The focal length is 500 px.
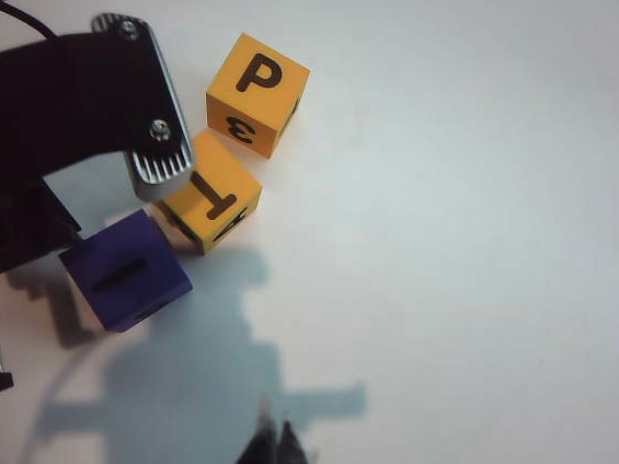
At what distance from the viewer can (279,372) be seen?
0.335 metres

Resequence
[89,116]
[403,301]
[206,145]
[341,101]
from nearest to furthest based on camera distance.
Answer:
[89,116]
[206,145]
[403,301]
[341,101]

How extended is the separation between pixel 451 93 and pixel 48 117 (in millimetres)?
323

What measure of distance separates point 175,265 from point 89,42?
143mm

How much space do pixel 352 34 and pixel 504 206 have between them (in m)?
0.184

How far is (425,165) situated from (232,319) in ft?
0.618

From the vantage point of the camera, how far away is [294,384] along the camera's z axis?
335 millimetres

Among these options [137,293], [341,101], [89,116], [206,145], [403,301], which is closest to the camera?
[89,116]

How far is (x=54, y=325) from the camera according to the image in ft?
1.037

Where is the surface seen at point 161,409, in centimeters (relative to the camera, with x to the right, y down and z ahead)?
(-9.3, 11.2, 31.7)

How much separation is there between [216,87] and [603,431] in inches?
14.70

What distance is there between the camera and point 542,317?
379 millimetres

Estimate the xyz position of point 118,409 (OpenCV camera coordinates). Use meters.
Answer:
(-0.118, 0.110, 0.312)

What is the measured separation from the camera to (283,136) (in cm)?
37.2

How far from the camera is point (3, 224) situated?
18.9 centimetres

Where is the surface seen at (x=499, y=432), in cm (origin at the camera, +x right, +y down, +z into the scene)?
(13.6, 14.4, 35.3)

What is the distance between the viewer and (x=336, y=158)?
37.7 centimetres

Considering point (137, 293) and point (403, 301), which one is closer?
point (137, 293)

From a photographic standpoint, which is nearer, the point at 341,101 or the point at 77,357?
the point at 77,357

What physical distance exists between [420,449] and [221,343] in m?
0.155

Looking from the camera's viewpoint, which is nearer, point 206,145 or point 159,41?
point 206,145

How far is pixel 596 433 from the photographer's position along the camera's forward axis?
36.6 centimetres

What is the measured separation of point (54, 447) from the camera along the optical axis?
0.301 meters
